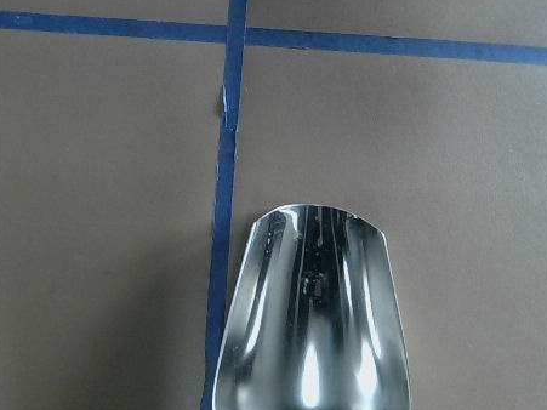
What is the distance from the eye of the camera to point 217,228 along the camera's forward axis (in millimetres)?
312

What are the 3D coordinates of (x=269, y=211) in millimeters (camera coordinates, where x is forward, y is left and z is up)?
(313, 2, -4)

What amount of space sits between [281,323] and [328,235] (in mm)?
52

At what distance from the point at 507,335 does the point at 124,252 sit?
21.9cm

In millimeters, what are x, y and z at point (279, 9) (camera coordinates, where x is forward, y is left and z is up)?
(313, -3, 110)

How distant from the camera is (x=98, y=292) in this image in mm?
309

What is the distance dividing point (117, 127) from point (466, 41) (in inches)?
7.91

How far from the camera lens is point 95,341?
1.013 feet

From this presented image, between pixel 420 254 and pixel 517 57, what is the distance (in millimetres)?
123

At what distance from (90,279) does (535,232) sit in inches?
9.83

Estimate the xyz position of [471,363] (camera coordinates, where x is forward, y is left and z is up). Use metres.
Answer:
(0.320, -0.110, -0.088)

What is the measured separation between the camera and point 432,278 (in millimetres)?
318

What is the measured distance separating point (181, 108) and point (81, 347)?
144 mm

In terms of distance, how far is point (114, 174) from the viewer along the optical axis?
0.31 metres

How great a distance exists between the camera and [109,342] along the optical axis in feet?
1.01

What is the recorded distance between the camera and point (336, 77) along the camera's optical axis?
0.31 m

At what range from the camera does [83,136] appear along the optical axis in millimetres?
308

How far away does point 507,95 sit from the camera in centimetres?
31.9
